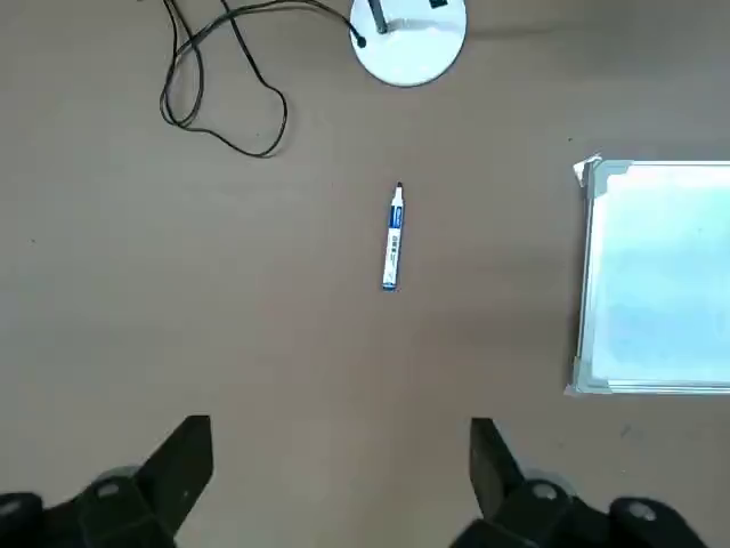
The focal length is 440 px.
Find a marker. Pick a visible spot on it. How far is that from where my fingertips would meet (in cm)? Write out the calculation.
Where the fingertips would meet: pixel (343, 424), depth ≈ 15.6 cm
Marker: pixel (391, 240), depth ≈ 56.2 cm
Ahead = object depth - fingertip depth = 56.2 - 15.6 = 40.6 cm
Right of the fingertips ≈ 4.0 cm
Down from the fingertips ≈ -10.1 cm
Straight-line distance = sqrt(ahead^2 + right^2 + down^2) = sqrt(40.6^2 + 4.0^2 + (-10.1)^2) = 42.0 cm
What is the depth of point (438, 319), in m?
0.582
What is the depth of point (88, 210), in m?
0.586
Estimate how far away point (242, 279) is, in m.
0.588
